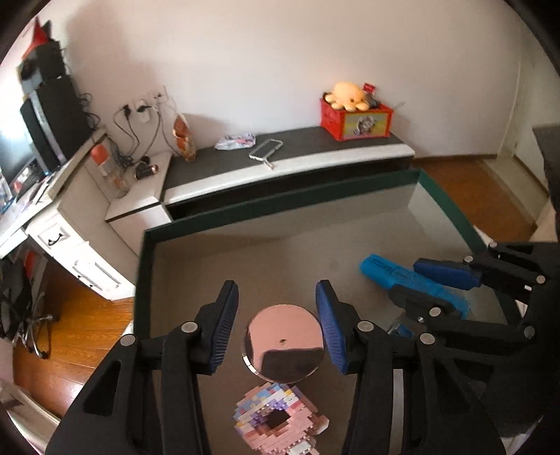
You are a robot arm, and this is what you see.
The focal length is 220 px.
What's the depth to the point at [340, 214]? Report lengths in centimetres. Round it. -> 20 cm
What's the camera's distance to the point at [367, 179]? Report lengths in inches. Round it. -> 7 in
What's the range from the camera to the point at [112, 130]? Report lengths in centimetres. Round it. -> 75 cm
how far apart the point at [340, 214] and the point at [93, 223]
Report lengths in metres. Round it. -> 0.89 m
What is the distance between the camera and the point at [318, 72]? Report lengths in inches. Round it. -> 32 in
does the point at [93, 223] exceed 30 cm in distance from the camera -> Yes
